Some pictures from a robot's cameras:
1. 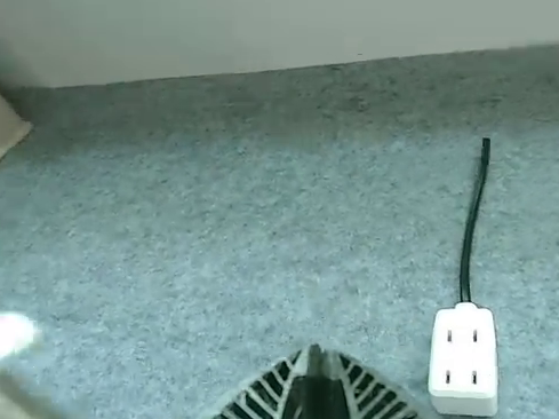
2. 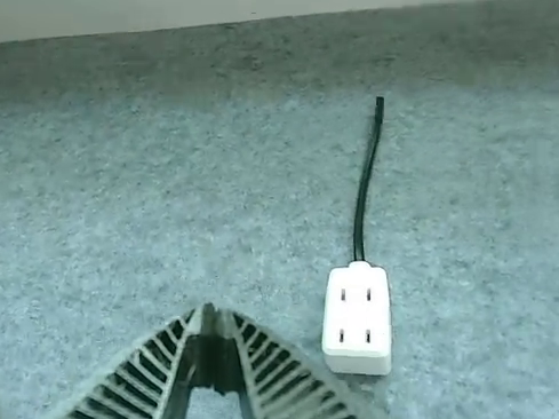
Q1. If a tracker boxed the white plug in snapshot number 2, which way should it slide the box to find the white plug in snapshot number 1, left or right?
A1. Right

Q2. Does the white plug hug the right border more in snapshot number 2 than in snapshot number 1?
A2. No

